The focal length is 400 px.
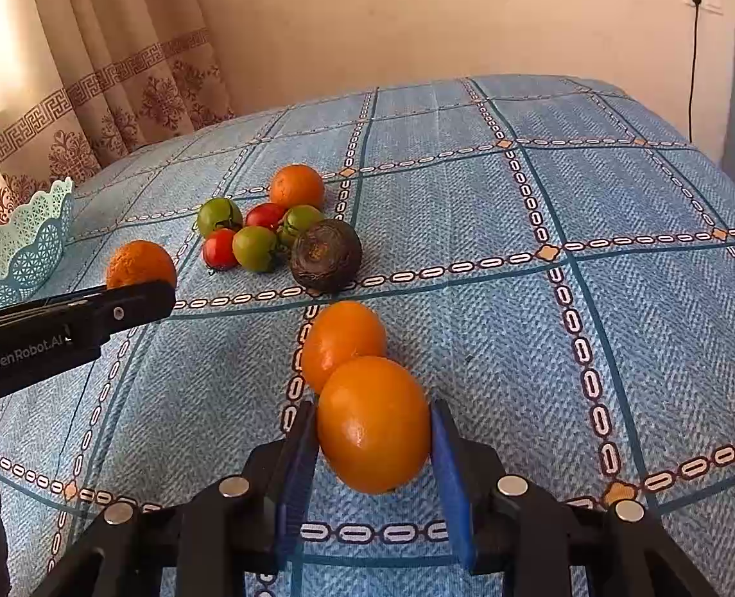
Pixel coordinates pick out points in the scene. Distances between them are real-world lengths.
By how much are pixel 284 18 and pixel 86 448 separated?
3.776 feet

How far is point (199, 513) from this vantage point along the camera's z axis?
63 mm

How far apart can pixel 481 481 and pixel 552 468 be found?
0.211 feet

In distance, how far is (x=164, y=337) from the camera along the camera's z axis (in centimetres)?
21.5

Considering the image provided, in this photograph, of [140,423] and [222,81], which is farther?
[222,81]

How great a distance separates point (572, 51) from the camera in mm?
866

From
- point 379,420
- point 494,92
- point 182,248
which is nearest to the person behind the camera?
point 379,420

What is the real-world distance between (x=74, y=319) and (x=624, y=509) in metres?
0.151

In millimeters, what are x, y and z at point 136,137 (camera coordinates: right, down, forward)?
(-490, -344, 686)

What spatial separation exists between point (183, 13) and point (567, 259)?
1190 mm

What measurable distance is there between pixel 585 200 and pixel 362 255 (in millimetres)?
146

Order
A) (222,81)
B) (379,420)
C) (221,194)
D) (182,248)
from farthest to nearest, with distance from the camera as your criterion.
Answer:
(222,81)
(221,194)
(182,248)
(379,420)

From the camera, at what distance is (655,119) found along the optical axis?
29.2cm

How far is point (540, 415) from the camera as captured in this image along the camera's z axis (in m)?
0.136

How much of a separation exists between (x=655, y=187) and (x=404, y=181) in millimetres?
185

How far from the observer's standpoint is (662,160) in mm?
238

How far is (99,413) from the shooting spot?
7.23 inches

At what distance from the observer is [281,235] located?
23.3cm

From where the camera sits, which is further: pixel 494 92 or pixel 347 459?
pixel 494 92

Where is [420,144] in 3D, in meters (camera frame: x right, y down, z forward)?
(0.044, -0.132, 0.318)

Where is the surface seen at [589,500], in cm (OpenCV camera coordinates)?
(7.6, 6.9, 10.8)

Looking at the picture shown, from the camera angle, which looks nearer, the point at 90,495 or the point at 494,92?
the point at 90,495

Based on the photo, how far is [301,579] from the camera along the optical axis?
0.370ft
